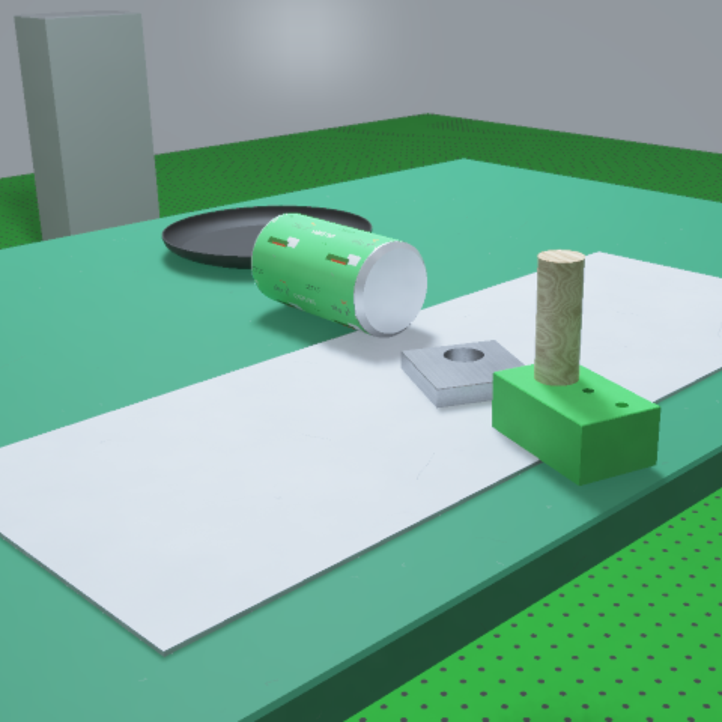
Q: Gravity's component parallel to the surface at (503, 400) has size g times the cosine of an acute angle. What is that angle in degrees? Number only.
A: 0
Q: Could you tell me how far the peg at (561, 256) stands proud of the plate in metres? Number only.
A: 0.067
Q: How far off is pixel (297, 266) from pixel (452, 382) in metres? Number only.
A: 0.173
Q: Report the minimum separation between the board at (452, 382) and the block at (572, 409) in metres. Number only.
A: 0.027
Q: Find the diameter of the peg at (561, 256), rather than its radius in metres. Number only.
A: 0.024
